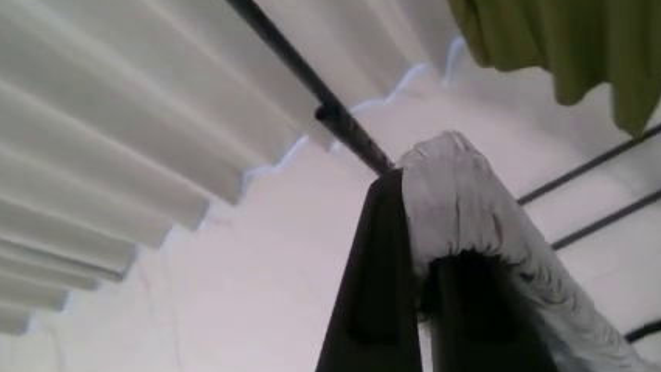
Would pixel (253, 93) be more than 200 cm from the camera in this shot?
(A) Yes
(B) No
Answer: B
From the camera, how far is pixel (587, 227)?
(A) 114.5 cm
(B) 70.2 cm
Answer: A
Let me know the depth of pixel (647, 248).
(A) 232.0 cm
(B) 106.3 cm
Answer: B
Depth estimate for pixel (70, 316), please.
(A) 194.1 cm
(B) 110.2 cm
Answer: A
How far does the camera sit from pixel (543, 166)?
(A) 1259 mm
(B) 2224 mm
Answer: A
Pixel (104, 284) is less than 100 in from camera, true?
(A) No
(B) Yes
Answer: B
